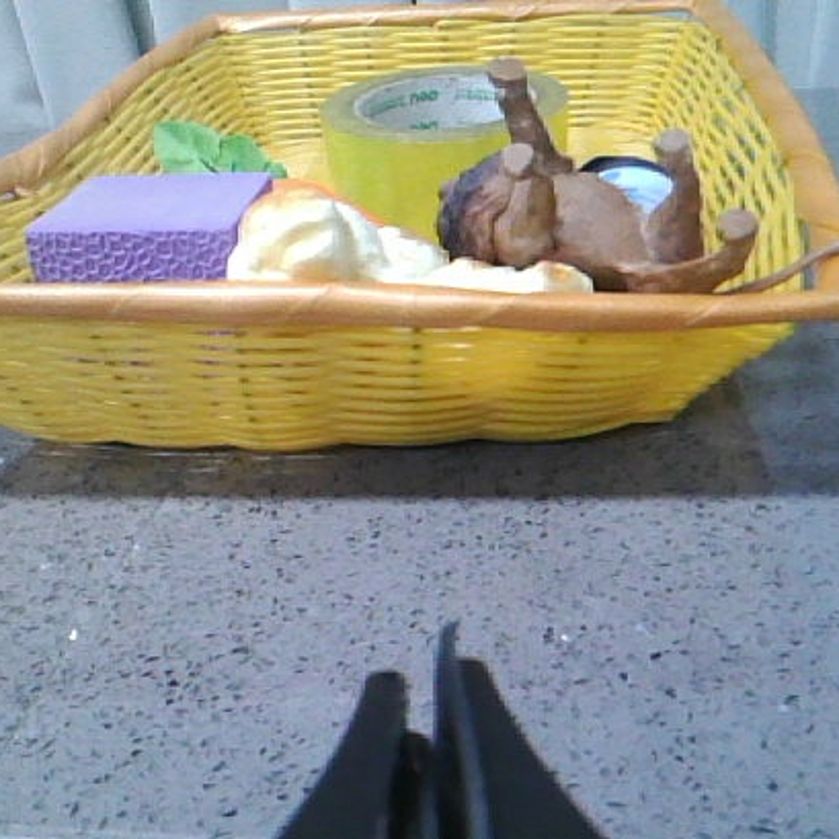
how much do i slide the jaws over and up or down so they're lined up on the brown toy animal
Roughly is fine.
4 cm to the right, 4 cm up
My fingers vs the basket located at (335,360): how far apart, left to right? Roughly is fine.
2 cm to the left
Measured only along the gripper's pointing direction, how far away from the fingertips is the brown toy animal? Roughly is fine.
19 cm
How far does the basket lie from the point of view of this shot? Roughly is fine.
26 cm
